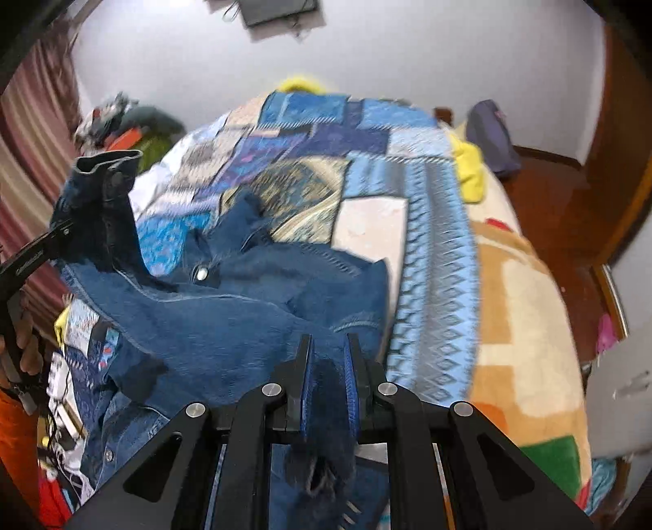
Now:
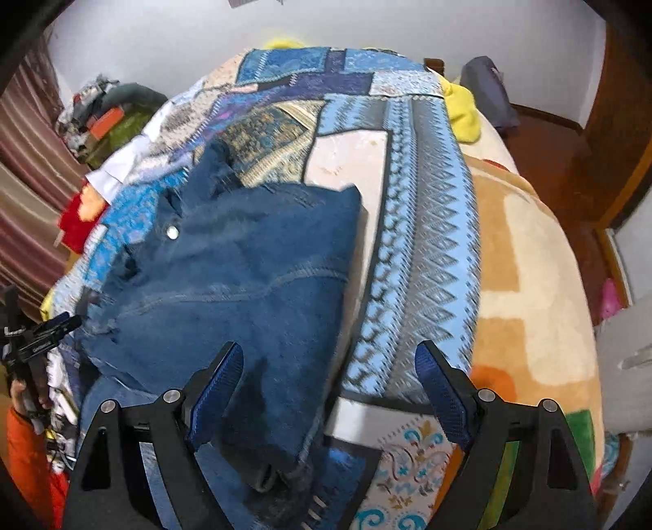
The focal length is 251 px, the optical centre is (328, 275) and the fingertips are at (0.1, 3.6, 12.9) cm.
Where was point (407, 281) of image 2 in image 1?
[421, 337]
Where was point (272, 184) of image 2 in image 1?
[303, 242]
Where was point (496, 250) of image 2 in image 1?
[495, 310]
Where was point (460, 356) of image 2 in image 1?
[461, 395]
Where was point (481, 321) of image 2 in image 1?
[479, 368]
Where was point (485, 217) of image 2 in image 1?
[486, 282]
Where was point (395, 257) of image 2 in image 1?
[412, 317]
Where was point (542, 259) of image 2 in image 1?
[533, 316]
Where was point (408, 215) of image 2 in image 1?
[424, 281]
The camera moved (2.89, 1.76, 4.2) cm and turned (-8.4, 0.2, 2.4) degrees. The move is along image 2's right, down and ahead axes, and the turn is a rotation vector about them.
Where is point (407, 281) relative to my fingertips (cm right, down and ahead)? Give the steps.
Same point in image 1: (421, 337)
Lens distortion: too large to triangulate
Depth ≈ 18.2 cm
Right of the camera ≈ 5.9 cm
Down from the camera ≈ 0.5 cm
From the fingertips = (right, down, depth) - fingertips = (5.9, 0.5, 18.2) - (0.1, 3.6, 12.9) = (5.8, -3.1, 5.3) cm
Between the fingers? no
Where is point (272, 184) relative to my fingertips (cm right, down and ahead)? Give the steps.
Same point in image 1: (303, 242)
Lens distortion: too large to triangulate
Depth ≈ 26.3 cm
Right of the camera ≈ -6.3 cm
Down from the camera ≈ -10.2 cm
From the fingertips = (right, down, depth) - fingertips = (-6.3, -10.2, 26.3) - (0.1, 3.6, 12.9) = (-6.4, -13.8, 13.4) cm
Between the fingers? no
